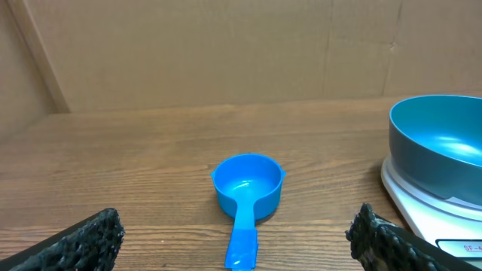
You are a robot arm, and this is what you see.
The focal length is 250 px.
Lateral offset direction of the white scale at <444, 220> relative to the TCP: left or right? Right for the white scale at <444, 220>.
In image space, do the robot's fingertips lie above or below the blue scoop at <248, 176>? In the photo, the robot's fingertips are below the blue scoop at <248, 176>.
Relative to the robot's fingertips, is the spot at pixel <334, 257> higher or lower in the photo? The spot at pixel <334, 257> is lower in the photo.
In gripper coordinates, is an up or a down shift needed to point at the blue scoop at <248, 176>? Go down.
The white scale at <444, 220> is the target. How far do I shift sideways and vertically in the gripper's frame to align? It's 0.211 meters right and 0.118 meters down.
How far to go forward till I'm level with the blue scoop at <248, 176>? 0.216 meters ahead.
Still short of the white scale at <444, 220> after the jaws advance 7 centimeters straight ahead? Yes.
